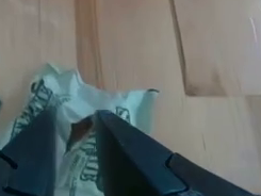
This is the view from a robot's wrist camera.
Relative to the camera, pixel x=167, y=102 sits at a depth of 14.7 centimetres.
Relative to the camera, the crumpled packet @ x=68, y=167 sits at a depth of 12.1 centimetres.
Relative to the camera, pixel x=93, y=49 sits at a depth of 14.6 centimetres.
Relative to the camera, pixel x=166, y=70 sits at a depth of 15.2 centimetres.
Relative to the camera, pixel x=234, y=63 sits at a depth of 16.1 centimetres.
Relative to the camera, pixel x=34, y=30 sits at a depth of 14.2 centimetres.
